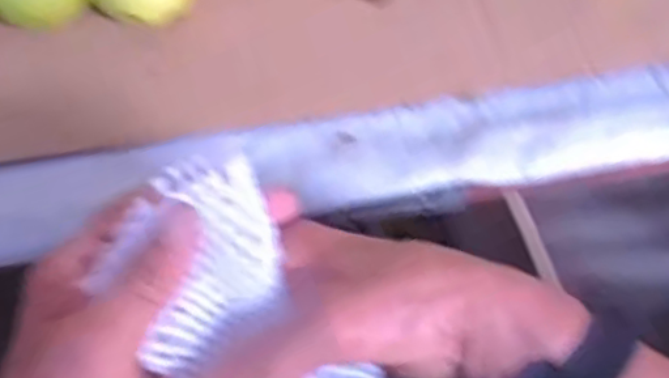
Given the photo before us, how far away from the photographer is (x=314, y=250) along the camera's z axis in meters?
0.333

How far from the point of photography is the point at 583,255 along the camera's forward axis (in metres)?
0.887

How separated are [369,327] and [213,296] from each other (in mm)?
69

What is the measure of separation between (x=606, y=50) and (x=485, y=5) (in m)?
0.083

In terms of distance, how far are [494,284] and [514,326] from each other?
18 mm

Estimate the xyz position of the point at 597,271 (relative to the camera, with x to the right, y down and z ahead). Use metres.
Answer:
(0.294, 0.090, 0.887)

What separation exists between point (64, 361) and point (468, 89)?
302mm

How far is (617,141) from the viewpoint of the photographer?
462mm

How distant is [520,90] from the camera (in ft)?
1.584

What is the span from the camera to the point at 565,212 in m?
0.884

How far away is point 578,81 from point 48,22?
1.077 feet

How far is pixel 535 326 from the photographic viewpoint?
31.5cm

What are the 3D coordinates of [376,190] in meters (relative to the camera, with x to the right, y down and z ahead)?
(0.024, 0.000, 0.442)

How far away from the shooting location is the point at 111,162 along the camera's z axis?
0.459m

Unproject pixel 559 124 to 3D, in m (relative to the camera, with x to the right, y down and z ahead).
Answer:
(0.133, -0.038, 0.462)

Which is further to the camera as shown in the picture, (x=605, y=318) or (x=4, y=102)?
(x=605, y=318)

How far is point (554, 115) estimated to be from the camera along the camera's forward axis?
468 millimetres

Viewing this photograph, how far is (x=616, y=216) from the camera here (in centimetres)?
86.7

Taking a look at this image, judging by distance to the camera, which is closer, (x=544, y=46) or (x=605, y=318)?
(x=544, y=46)

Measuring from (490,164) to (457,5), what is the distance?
0.420ft
